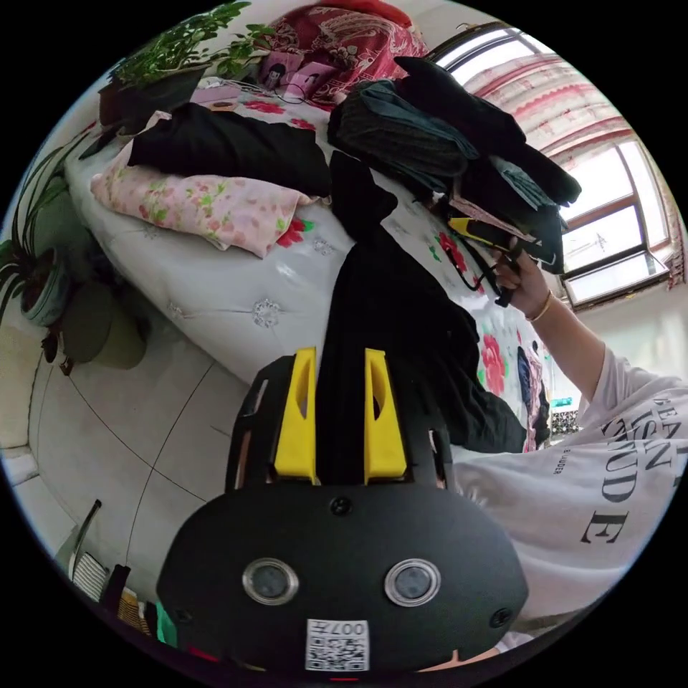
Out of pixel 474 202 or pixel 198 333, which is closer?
pixel 198 333

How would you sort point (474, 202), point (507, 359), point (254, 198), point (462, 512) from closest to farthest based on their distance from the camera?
point (462, 512) → point (254, 198) → point (474, 202) → point (507, 359)

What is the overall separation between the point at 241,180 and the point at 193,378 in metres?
1.047

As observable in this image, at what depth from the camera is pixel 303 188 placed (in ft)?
0.832

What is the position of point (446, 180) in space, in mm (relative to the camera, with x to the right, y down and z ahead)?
(341, -581, 495)

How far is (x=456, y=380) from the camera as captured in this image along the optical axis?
0.386 metres

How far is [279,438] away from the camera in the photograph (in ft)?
0.229

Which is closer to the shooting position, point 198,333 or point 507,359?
point 198,333

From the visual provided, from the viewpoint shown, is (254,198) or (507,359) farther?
(507,359)

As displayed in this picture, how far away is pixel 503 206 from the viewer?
43.7 cm

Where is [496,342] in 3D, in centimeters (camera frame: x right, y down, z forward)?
(56.4, -2.6, 64.0)

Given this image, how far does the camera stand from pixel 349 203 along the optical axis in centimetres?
35.2

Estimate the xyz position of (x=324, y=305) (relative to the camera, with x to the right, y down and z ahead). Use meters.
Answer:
(-0.033, -0.065, 0.292)

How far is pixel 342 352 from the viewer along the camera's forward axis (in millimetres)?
284

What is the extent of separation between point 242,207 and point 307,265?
129 millimetres

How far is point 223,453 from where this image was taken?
874mm

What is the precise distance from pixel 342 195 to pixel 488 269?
73.9cm

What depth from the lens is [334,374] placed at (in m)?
0.272

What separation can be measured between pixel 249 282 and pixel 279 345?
9.3cm

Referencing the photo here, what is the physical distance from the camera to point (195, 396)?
87.4 centimetres

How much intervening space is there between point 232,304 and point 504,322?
1032 millimetres

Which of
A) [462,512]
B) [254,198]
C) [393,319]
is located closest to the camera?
[462,512]

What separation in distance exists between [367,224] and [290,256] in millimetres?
183
